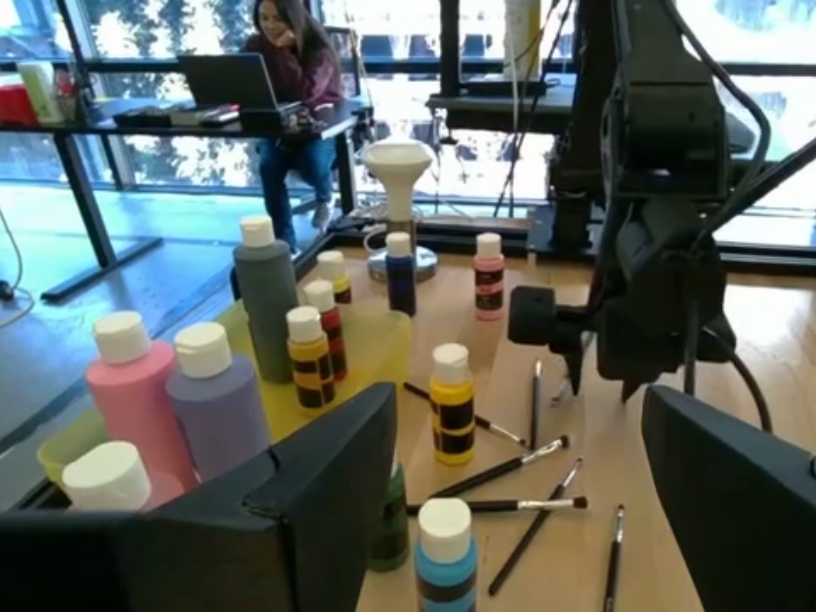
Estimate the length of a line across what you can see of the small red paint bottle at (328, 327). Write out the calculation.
Actual size ≈ 10.0 cm
Edge pixels: (316, 280), (342, 379)
Size in pixels = √((342 - 316)² + (379 - 280)²) = 102 px
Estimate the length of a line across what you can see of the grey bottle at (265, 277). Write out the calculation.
Actual size ≈ 16.2 cm
Edge pixels: (254, 217), (286, 380)
Size in pixels = √((286 - 254)² + (380 - 217)²) = 166 px
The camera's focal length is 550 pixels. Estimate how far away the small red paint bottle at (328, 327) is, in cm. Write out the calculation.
Depth = focal length × actual size / size in pixels = 550 × 10.0 / 102 = 53.9 cm
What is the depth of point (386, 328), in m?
0.543
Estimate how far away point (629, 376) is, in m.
0.409
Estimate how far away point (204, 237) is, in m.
3.125
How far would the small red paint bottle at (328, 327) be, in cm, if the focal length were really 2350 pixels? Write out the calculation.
Depth = focal length × actual size / size in pixels = 2350 × 10.0 / 102 = 230.4 cm
